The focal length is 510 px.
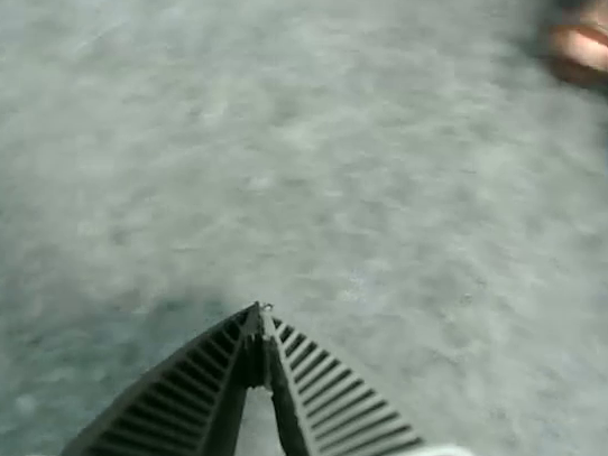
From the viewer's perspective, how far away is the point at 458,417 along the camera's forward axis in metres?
0.132

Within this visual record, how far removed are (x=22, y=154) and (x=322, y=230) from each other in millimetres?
97

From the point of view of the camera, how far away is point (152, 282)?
0.479 ft

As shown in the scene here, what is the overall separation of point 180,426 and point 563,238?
10.9 cm

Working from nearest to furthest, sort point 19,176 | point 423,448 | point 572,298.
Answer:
point 423,448
point 572,298
point 19,176

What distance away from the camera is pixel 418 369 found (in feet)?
0.443

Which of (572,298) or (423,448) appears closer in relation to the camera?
(423,448)

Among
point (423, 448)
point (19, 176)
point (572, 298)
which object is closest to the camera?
point (423, 448)

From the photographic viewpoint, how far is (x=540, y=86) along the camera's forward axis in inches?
5.70

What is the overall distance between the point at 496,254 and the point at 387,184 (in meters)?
0.035

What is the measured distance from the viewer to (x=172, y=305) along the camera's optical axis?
144 millimetres

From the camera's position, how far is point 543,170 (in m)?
0.141

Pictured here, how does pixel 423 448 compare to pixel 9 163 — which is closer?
pixel 423 448

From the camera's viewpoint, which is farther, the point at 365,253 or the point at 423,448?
the point at 365,253

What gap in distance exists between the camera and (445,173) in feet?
0.470

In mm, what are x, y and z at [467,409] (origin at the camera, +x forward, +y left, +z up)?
(132, -43, -47)

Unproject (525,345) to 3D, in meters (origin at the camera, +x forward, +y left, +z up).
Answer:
(0.134, -0.058, -0.031)

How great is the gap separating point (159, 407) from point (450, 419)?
3.08 inches

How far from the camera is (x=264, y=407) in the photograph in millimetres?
137

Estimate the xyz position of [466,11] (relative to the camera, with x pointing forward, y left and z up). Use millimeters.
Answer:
(150, -47, 63)

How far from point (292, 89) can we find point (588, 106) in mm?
83

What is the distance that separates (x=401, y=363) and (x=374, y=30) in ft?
0.316

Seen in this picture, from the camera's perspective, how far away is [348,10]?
0.154m
